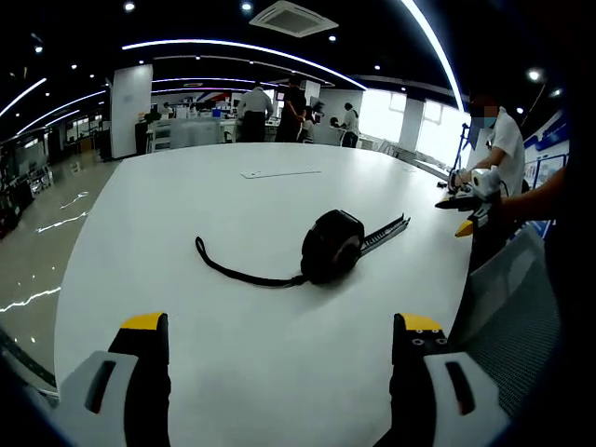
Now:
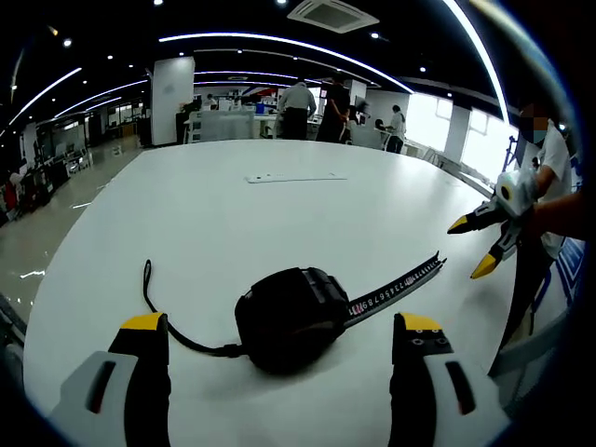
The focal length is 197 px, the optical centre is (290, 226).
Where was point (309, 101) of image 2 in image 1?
[266, 104]
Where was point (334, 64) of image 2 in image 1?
[290, 67]
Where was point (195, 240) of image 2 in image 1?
[228, 220]
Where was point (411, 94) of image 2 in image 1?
[364, 91]
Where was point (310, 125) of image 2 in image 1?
[268, 127]
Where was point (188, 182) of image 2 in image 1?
[191, 180]
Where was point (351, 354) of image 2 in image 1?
[368, 272]
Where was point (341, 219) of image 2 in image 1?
[328, 199]
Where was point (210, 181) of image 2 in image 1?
[212, 178]
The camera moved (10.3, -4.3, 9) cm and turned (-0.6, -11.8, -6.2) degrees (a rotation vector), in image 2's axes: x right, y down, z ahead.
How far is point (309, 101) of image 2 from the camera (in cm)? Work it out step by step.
Same point in image 1: (266, 104)
Lens distortion: too large to triangulate
Estimated depth ≈ 255.2 cm
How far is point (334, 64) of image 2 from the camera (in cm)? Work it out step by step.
Same point in image 1: (290, 67)
Lens distortion: too large to triangulate
Estimated depth ≈ 418.0 cm
